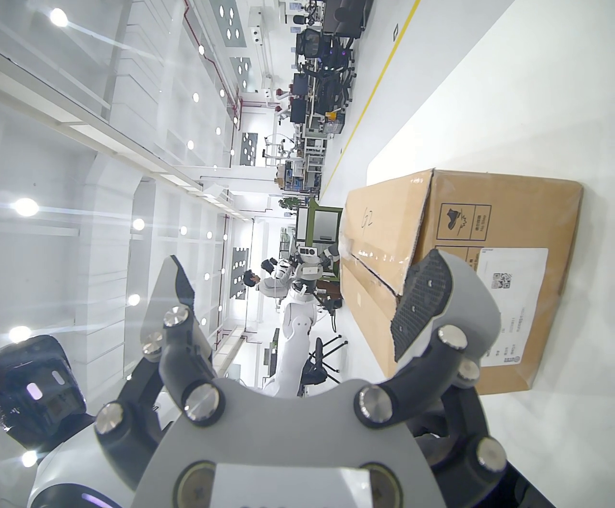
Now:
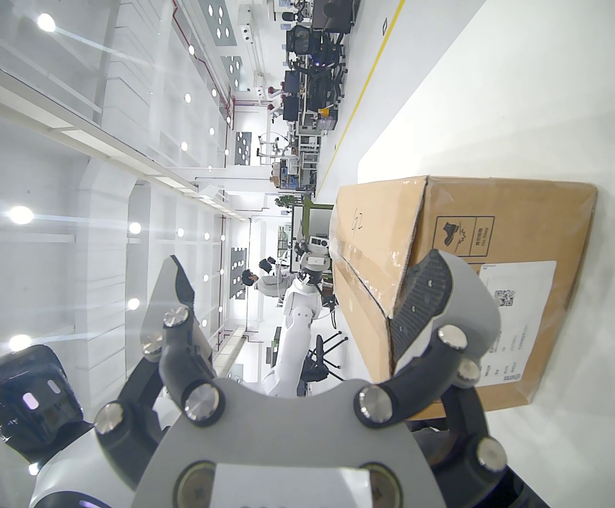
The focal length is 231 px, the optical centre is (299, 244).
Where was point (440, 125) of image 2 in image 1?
[454, 129]
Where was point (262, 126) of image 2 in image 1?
[269, 128]
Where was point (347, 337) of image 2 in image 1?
[347, 341]
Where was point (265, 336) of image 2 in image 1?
[264, 337]
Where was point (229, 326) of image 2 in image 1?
[228, 326]
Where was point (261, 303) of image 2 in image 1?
[261, 304]
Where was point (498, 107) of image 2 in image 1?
[515, 114]
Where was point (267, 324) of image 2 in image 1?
[266, 326]
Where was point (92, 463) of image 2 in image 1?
[94, 456]
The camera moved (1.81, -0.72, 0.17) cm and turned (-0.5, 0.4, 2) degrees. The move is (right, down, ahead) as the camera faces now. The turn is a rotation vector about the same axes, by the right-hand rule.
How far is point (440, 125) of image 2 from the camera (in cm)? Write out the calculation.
Match in image 1: (454, 129)
Lens distortion: too large to triangulate
Depth by eye ≈ 38.5 cm
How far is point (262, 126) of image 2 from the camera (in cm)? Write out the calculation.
Match in image 1: (269, 128)
Lens distortion: small
Corrected for the turn = (269, 128) rotated by (0.5, -0.4, -2) degrees = (263, 127)
Parallax in x = 263 - 262 = 1 px, too small to triangulate
Depth by eye ≈ 669.5 cm
